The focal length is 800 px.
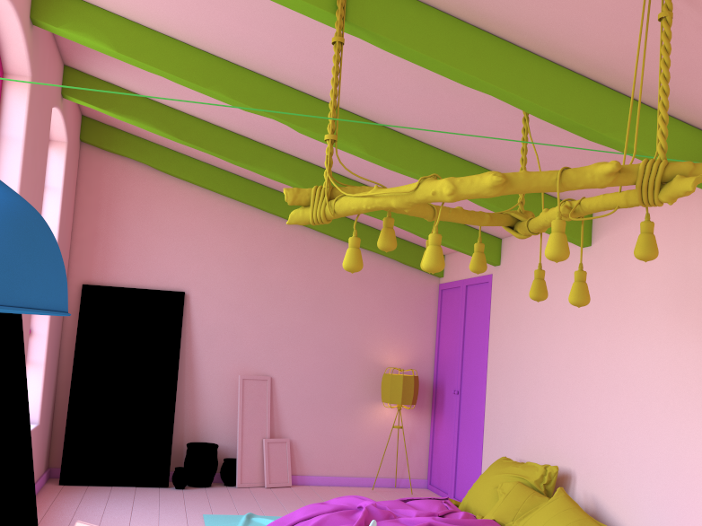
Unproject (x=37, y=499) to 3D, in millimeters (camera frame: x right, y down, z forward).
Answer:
(-3052, 2302, 7706)

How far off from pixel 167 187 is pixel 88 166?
3.01ft

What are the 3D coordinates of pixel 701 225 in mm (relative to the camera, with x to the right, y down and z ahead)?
(2311, -245, 5238)

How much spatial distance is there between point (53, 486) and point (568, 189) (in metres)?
7.05

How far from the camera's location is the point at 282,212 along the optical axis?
9633mm

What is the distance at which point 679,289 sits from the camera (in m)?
5.40

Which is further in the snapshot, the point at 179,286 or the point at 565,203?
the point at 179,286

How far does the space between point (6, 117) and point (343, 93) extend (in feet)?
8.18

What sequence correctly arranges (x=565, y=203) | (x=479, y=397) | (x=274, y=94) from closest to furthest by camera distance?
(x=565, y=203) → (x=274, y=94) → (x=479, y=397)

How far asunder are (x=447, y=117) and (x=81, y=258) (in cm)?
526

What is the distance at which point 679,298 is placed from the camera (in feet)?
17.7

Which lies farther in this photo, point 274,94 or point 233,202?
point 233,202

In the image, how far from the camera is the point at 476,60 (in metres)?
4.29

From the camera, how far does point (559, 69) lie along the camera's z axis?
14.5 ft

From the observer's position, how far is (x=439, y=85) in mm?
5198

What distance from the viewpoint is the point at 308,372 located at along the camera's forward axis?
9.67 metres

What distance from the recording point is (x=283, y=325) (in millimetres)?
9646

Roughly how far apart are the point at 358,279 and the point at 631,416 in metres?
4.67

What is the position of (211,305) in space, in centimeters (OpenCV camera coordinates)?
(-166, 51, 947)

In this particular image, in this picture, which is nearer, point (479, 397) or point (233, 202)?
point (479, 397)

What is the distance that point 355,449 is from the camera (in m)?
9.72

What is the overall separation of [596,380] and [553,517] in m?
1.16

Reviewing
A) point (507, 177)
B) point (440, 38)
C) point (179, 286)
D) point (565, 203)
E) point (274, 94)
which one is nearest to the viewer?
point (507, 177)
